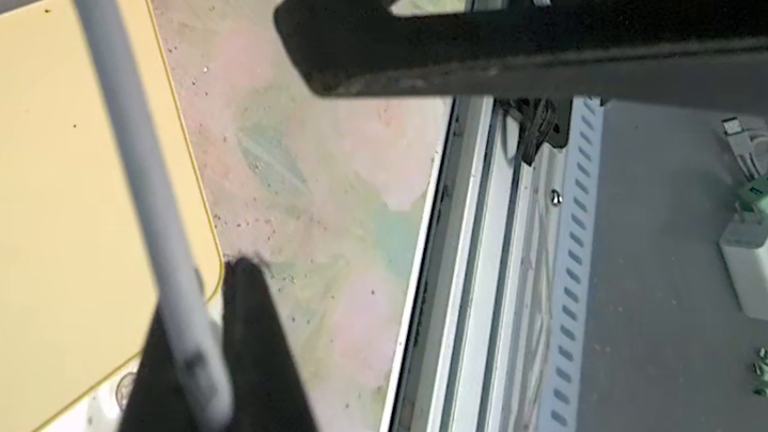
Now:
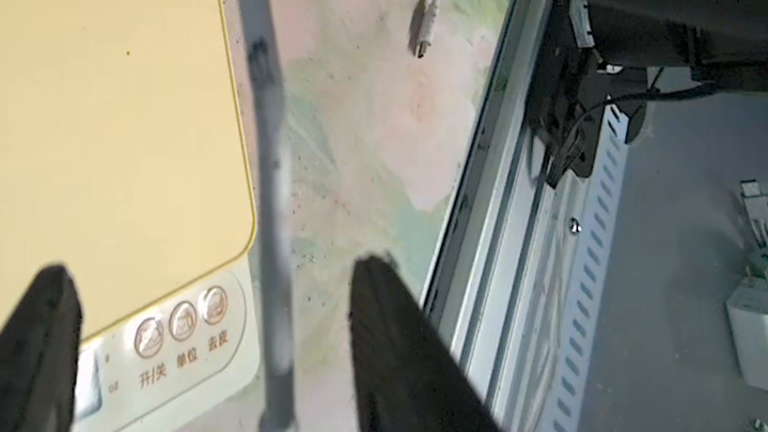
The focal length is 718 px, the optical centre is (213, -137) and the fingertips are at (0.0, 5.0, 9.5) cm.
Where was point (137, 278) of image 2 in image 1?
[110, 339]
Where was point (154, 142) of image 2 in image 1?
[111, 206]
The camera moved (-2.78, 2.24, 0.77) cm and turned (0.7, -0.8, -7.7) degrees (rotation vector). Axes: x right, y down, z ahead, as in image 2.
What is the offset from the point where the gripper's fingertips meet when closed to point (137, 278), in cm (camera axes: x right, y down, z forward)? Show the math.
Same point in image 1: (110, 339)
Lens distortion: small
Without the rotation = (110, 339) rotated by (-0.7, 0.8, 7.7) degrees = (56, 333)
Shift in x = 56 - 137 = -81 px
Pixels from centre = 56 - 213 = -157 px
Depth = (focal length * move right - pixels from centre * move ahead) / shift = (718 * (-2.78) - (-157) * 0.77) / (-81) = (-1996.04 - (-120.89)) / (-81) = -1875.15 / (-81) = 23.2 cm
Right of the camera ~ -2.4 cm
Down from the camera ~ 12.5 cm
Offset = (right, down, depth) - fingertips = (-2.4, 12.5, 23.2) - (0.0, 5.0, 9.5) = (-2.4, 7.5, 13.7) cm
Between the fingers? no
